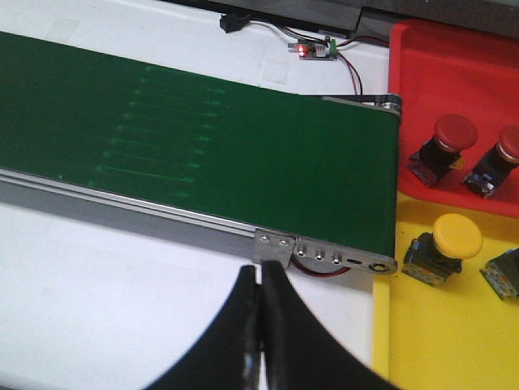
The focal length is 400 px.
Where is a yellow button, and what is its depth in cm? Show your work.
Position in the image: (456, 235)
Edge pixels: (433, 236), (481, 236)
Span in the image = 481 - 433 = 48 px
Physical span ≈ 3.6 cm
Distance from the camera = focal length * physical span / span in the image = 400 * 3.6 / 48 = 30.0 cm
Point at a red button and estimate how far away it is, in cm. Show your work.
Position in the image: (455, 130)
Edge pixels: (436, 122), (475, 141)
Span in the image = sqrt((475 - 436)^2 + (141 - 122)^2) = 43 px
Physical span ≈ 3.7 cm
Distance from the camera = focal length * physical span / span in the image = 400 * 3.7 / 43 = 34.4 cm
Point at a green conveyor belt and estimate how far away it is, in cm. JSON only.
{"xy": [281, 162], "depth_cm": 34.7}
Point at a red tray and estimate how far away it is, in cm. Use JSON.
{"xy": [448, 69], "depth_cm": 51.4}
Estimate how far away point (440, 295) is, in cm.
36.5
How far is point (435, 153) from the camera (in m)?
0.385
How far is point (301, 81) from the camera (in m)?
0.498
